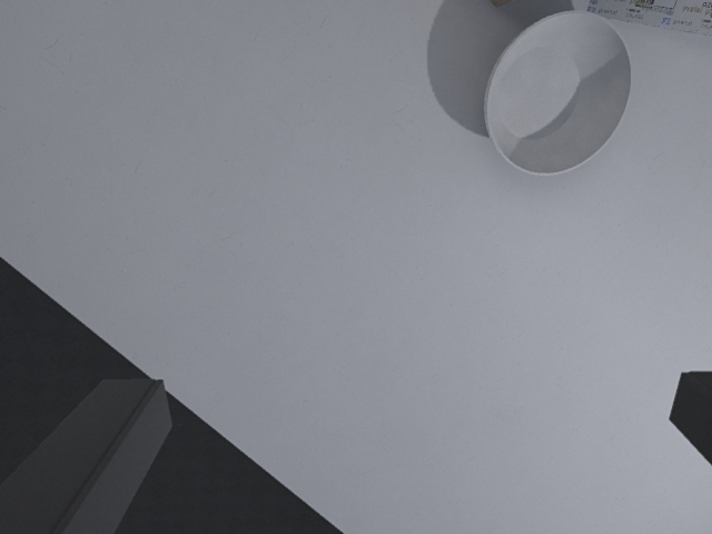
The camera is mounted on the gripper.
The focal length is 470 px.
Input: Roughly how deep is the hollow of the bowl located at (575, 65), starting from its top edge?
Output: 2.8 cm.
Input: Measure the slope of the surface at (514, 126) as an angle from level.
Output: 1°.
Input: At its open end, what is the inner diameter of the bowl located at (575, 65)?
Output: 10.0 cm.
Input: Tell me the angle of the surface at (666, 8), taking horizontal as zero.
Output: 12°.
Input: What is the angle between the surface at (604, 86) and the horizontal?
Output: 52°.
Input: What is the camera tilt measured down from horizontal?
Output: 63°.
